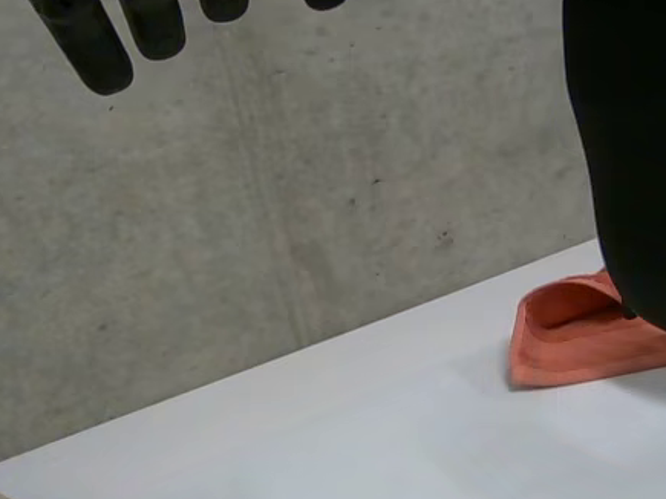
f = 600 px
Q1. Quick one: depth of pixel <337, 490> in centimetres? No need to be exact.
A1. 43 cm

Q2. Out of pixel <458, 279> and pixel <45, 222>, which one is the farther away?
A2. Pixel <458, 279>

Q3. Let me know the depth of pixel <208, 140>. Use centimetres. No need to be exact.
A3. 65 cm

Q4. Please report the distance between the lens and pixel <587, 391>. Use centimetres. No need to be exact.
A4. 47 cm

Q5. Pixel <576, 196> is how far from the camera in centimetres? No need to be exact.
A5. 84 cm

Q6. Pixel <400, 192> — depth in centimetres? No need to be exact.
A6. 74 cm

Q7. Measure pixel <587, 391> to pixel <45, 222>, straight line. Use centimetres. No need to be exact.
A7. 52 cm

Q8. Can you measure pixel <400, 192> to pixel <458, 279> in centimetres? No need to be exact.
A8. 14 cm

